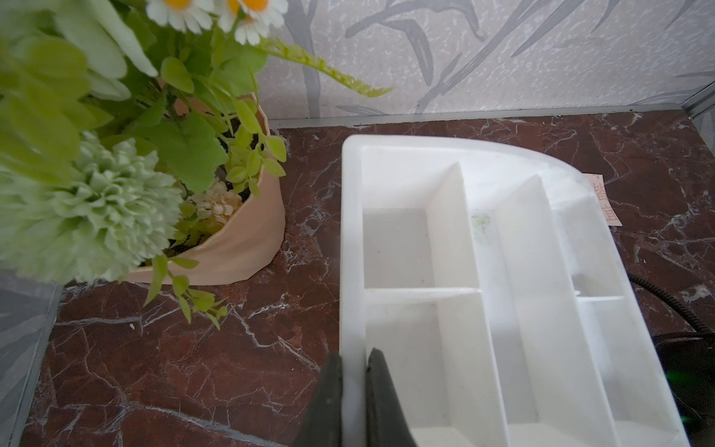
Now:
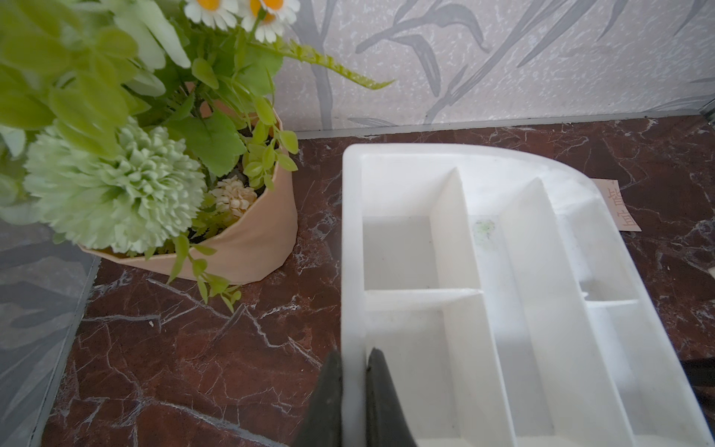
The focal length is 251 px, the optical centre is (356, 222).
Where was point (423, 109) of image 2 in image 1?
[415, 98]
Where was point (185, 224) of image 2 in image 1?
[162, 246]
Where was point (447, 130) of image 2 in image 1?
[438, 121]
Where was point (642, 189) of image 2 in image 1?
[624, 183]
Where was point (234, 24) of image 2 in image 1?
[208, 24]
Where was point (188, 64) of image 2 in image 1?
[154, 72]
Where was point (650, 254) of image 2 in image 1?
[628, 248]
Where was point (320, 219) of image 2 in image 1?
[308, 214]
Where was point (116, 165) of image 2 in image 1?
[73, 192]
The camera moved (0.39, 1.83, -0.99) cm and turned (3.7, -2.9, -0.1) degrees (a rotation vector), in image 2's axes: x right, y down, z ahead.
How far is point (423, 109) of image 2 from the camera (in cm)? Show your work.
In image 1: (415, 98)
Lens distortion: small, but non-square pixels can throw off triangulation
Depth ≈ 48.5 cm
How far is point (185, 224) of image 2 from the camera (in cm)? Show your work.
In image 1: (162, 246)
Lens distortion: small
With the camera's turn undone = (162, 246) rotated by (-3.7, 2.9, 0.1) degrees = (180, 261)
Disparity in y = 261 - 224 = 37 px
Pixels from centre = 261 - 222 = 39 px
Depth = (focal length * move down - pixels from centre * move ahead) / disparity = (251 * 1.83 - 39 * (-0.99)) / 37 = (459.33 - (-38.61)) / 37 = 497.94 / 37 = 13.5 cm
